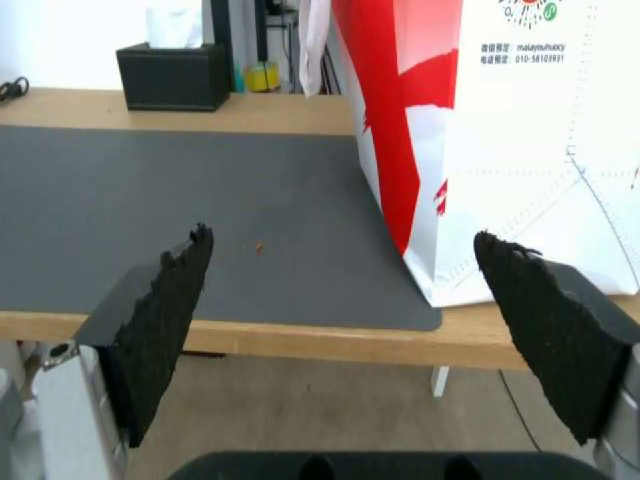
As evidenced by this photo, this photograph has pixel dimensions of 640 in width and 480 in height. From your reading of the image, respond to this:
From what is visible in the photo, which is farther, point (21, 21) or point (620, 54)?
point (21, 21)

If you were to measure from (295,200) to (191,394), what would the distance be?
107.4 cm

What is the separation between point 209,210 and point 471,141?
1.087 ft

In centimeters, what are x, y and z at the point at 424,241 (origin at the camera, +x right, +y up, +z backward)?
(9.5, -0.1, -29.2)

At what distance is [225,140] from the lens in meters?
0.610

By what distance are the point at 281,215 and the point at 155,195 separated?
19.1 centimetres

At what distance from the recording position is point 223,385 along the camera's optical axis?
1319 mm

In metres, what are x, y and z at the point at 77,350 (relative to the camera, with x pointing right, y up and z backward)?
(-0.053, -0.018, -0.071)

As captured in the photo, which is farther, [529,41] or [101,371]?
[529,41]

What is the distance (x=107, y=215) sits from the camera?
16.97 inches

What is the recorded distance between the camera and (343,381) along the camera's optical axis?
133.4 cm

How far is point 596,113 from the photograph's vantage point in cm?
24.4

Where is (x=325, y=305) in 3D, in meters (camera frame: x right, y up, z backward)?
(0.005, -0.049, -0.324)

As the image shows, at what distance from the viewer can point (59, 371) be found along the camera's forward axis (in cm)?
6.6

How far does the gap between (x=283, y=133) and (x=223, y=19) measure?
1.525 ft

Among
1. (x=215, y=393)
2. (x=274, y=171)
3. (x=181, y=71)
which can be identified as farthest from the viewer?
(x=215, y=393)

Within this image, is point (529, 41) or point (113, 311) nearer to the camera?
point (113, 311)

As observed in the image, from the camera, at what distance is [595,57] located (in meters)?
0.229

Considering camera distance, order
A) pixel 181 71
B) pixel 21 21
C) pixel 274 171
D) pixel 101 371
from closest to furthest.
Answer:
pixel 101 371 → pixel 274 171 → pixel 181 71 → pixel 21 21

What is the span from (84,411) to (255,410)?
128.5 cm

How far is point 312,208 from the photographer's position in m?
0.447

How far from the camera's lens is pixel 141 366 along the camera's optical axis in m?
0.082

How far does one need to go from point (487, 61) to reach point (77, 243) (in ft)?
1.498
